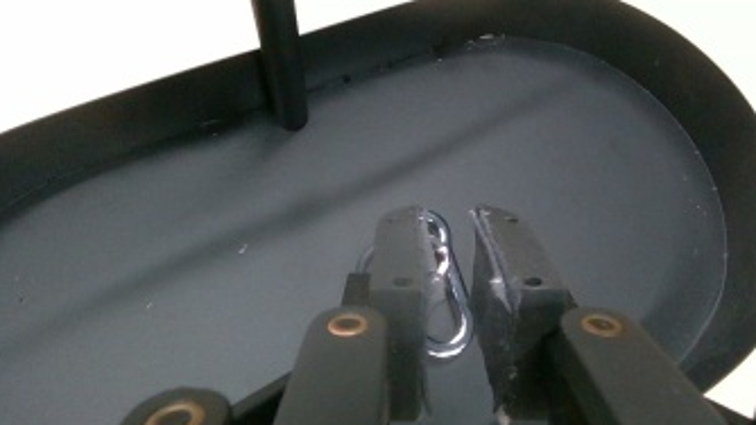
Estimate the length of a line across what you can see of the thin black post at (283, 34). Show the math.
Physical span ≈ 1.1 cm
Endpoints: (260, 39), (298, 32)
Span in pixels = √((298 - 260)² + (39 - 32)²) = 39 px
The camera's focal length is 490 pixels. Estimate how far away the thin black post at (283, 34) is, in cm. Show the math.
Depth = focal length × physical span / span in pixels = 490 × 1.1 / 39 = 13.8 cm
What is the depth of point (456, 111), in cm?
19.5
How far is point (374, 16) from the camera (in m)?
0.178
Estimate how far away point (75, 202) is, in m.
0.162
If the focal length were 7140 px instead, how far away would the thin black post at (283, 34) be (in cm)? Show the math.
Depth = focal length × physical span / span in pixels = 7140 × 1.1 / 39 = 201.4 cm
